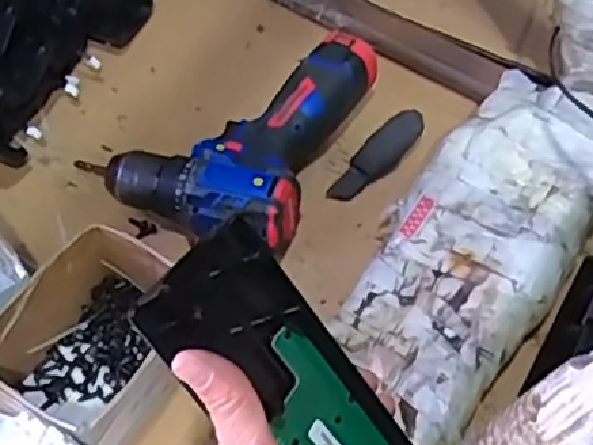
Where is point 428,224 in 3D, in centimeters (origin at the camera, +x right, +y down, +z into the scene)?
(9.3, 0.1, 55.6)

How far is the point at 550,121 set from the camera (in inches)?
23.46

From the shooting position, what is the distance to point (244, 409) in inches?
11.85

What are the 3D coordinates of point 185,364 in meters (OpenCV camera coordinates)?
(-0.043, 0.055, 0.302)

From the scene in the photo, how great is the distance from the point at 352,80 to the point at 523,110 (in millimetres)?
134

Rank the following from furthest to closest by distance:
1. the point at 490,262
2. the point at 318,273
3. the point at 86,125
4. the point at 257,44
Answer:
the point at 257,44 → the point at 86,125 → the point at 318,273 → the point at 490,262

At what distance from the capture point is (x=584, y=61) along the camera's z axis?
2.020ft

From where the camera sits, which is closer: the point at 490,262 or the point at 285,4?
the point at 490,262

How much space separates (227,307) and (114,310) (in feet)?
0.68

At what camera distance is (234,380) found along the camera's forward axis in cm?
30.3

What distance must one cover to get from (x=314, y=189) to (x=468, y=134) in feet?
0.41

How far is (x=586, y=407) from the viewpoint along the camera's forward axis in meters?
0.28

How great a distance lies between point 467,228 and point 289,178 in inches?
5.05

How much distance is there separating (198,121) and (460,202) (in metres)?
0.24

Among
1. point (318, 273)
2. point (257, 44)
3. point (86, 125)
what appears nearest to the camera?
point (318, 273)

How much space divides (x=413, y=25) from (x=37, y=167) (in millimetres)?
352

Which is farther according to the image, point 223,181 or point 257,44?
point 257,44

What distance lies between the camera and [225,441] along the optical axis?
30.0cm

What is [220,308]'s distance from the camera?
353 millimetres

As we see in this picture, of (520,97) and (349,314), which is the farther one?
(520,97)

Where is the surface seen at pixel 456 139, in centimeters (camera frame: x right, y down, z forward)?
(12.2, -6.3, 59.7)

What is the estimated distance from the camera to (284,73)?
2.273ft

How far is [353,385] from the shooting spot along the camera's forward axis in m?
0.36
